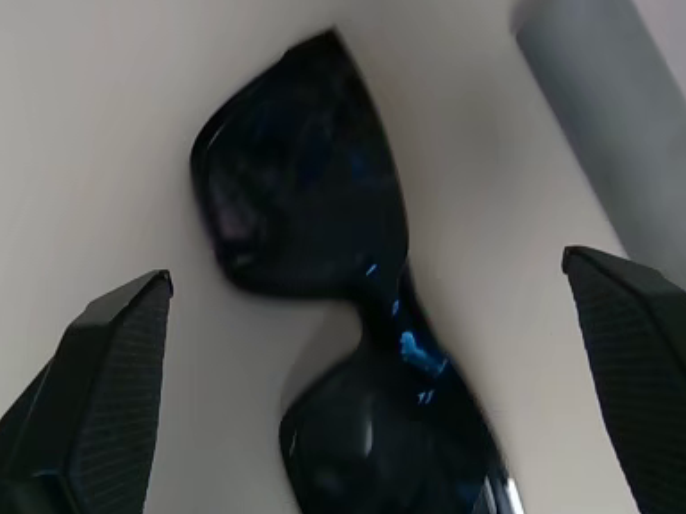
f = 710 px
The camera sees point (274, 174) at a depth of 0.18 m.
The vector from point (274, 174) to point (536, 215) has a length of 0.08 m.
The estimated distance from point (590, 40) to point (261, 97) is 0.09 m.
In terms of distance to the camera, between point (390, 441) and point (536, 215) the larger belongs to point (536, 215).
From the viewpoint of this photo, point (590, 40) is 0.18 m away.
The vector from point (390, 441) to point (217, 300) has a length of 0.06 m.
